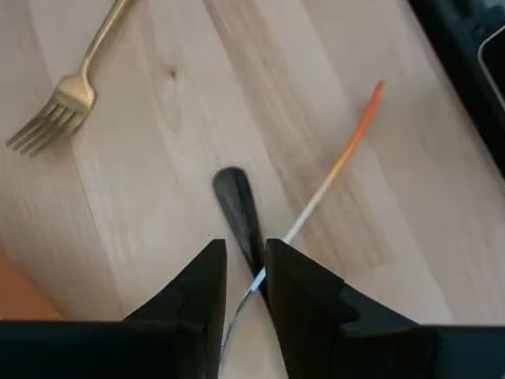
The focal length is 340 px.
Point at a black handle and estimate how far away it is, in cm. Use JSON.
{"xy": [235, 205], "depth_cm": 16.4}
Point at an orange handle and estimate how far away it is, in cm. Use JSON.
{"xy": [335, 167], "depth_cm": 16.3}
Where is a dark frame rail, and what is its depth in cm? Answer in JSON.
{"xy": [468, 78], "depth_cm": 15.8}
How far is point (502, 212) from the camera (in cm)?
15.2
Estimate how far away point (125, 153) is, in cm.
17.7
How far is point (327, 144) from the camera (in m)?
0.17
